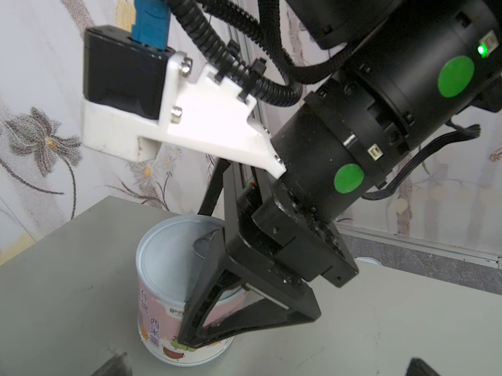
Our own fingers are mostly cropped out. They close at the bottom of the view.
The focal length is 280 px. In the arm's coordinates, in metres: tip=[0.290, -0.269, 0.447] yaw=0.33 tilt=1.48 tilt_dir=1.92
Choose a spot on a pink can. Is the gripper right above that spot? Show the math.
Pink can: pixel (159, 302)
Going straight down, the gripper lands: below the image
Offset right in the image ≈ -0.066 m
Offset up in the image ≈ 0.057 m
Image right, in the arm's axes = (cos(yaw), sin(yaw)) = (cos(0.33), sin(0.33)) = (0.946, 0.324)
Image up, in the arm's axes = (-sin(yaw), cos(yaw)) = (-0.324, 0.946)
Move = offset right × image right + offset up × image up = -0.066 × (0.946, 0.324) + 0.057 × (-0.324, 0.946) = (-0.081, 0.033) m
New position = tip + move = (0.290, -0.269) + (-0.081, 0.033) = (0.209, -0.236) m
Length of the move = √((-0.081)² + 0.033²) = 0.087 m
Lined up (within 0.02 m)? 0.087 ≥ 0.02, so no
